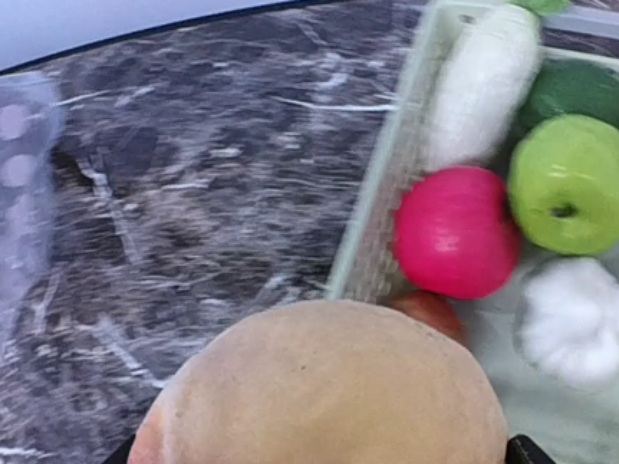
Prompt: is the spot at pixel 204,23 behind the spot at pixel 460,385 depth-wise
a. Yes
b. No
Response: a

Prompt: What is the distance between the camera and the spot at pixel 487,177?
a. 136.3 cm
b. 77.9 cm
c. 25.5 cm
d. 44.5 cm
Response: c

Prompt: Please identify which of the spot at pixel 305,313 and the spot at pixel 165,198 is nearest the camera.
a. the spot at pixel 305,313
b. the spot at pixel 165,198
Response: a

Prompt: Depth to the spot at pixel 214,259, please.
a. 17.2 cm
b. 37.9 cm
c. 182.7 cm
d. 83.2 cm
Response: b

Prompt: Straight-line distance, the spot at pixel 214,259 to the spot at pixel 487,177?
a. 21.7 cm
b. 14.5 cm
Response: a

